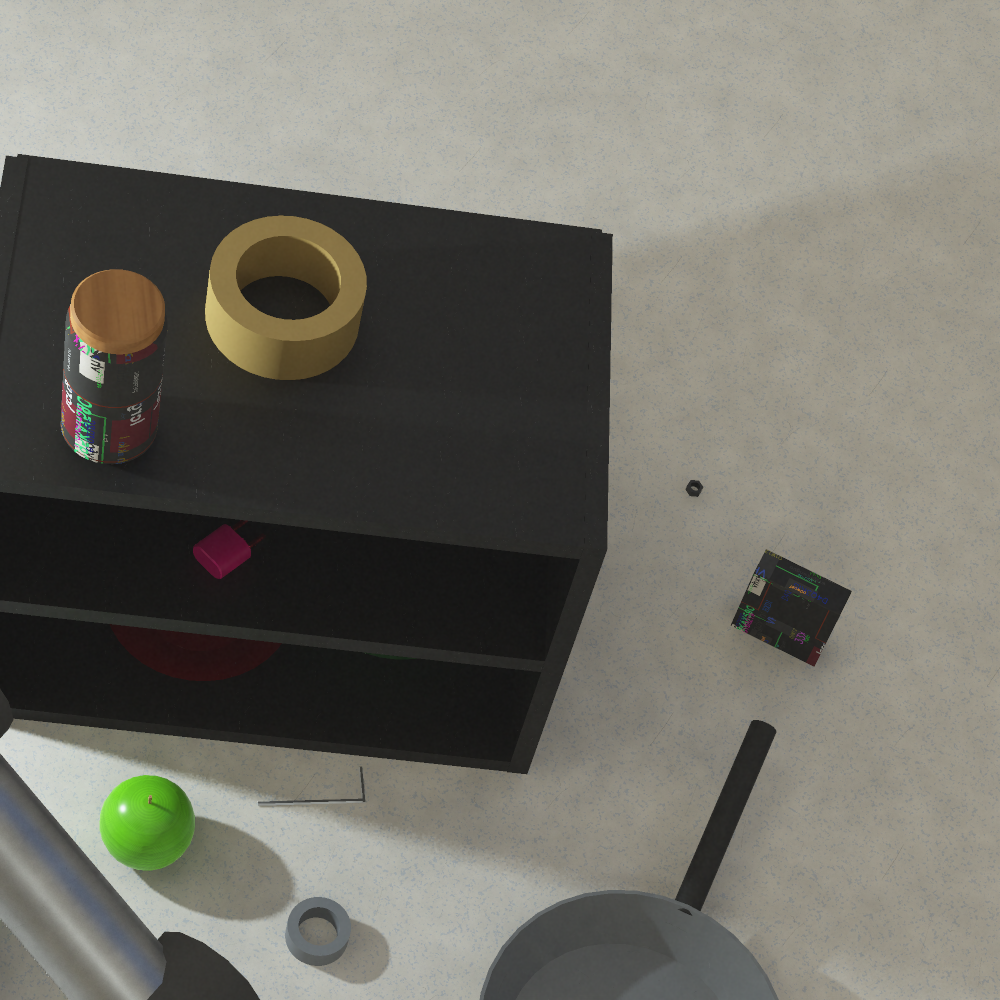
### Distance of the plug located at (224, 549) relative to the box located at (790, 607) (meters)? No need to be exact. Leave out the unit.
0.5

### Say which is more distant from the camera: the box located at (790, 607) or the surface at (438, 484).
box located at (790, 607)

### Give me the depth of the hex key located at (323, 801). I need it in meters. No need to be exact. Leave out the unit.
2.2

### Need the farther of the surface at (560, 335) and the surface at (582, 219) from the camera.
surface at (582, 219)

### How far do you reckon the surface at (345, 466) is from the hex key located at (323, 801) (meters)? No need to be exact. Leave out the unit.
0.4

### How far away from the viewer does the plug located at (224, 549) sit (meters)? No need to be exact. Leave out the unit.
2.1

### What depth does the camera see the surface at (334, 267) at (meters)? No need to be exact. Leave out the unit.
2.1

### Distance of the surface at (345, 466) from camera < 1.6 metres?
No

